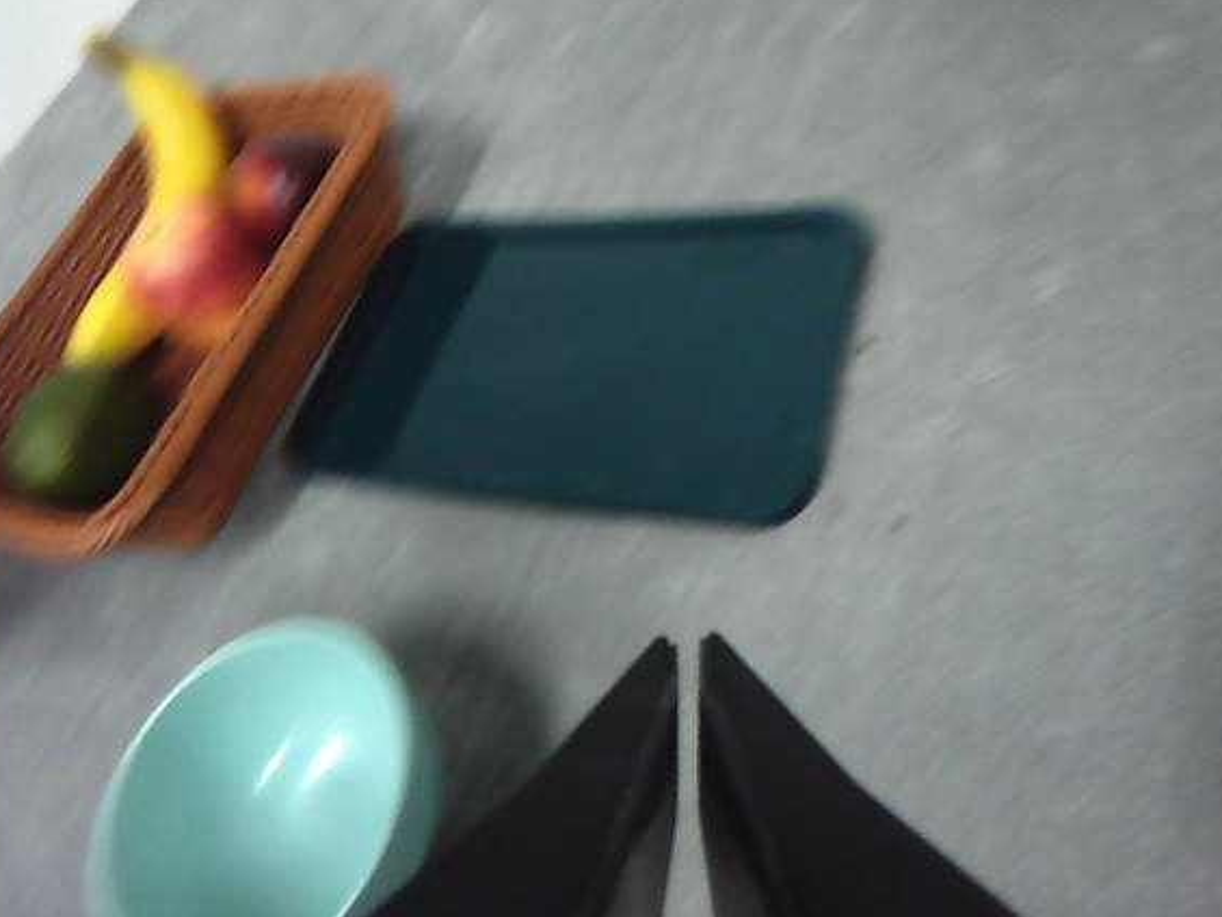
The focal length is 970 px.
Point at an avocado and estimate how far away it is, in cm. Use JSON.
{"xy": [83, 431], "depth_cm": 46.3}
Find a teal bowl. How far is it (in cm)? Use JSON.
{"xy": [269, 805], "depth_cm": 37.1}
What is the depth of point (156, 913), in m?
0.325
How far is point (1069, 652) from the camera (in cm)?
30.8
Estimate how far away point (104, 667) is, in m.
0.451
